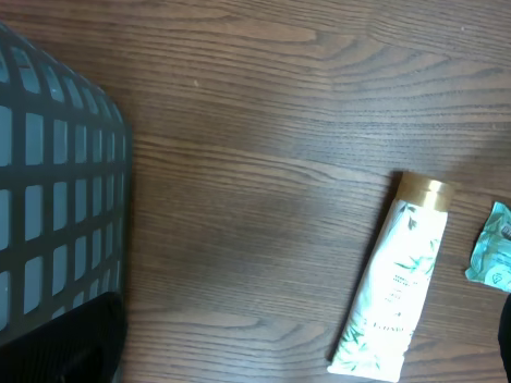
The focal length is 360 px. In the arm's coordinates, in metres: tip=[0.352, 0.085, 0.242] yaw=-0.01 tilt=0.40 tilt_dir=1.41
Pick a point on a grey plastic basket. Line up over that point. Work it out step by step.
Grey plastic basket: pixel (33, 198)
Spot straight below the gripper: (289, 208)
Offset right in the image ≈ -0.128 m
Offset up in the image ≈ 0.024 m
Image right, in the arm's axes = (cos(yaw), sin(yaw)) = (cos(-0.01), sin(-0.01)) = (1.000, -0.010)
Image up, in the arm's axes = (-sin(yaw), cos(yaw)) = (0.010, 1.000)
Move = offset right × image right + offset up × image up = -0.128 × (1.000, -0.010) + 0.024 × (0.010, 1.000) = (-0.128, 0.025) m
New position = tip + move = (0.352, 0.085) + (-0.128, 0.025) = (0.224, 0.110) m
Length of the move = √((-0.128)² + 0.025²) = 0.130 m
Lined up already (within 0.02 m)? 0.130 ≥ 0.02, so no
